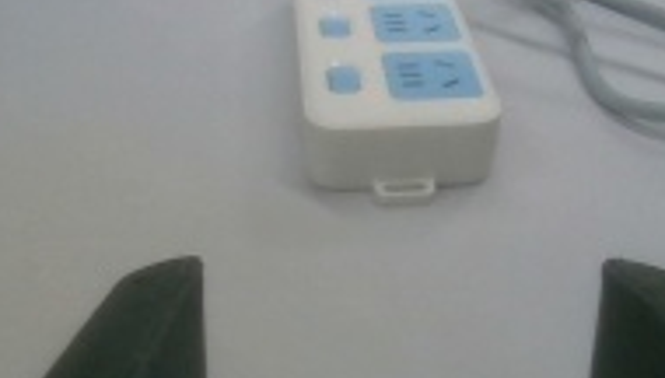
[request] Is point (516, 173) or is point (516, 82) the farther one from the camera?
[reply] point (516, 82)
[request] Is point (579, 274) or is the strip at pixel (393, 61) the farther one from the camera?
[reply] strip at pixel (393, 61)
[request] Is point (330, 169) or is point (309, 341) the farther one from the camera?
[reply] point (330, 169)
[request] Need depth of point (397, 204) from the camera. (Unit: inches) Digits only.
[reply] 11.0
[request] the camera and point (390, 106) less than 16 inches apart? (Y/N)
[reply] Y
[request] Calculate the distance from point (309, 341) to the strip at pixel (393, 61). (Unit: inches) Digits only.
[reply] 4.8
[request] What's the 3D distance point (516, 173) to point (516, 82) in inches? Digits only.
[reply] 2.7
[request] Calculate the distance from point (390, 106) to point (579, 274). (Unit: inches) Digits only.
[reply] 3.5
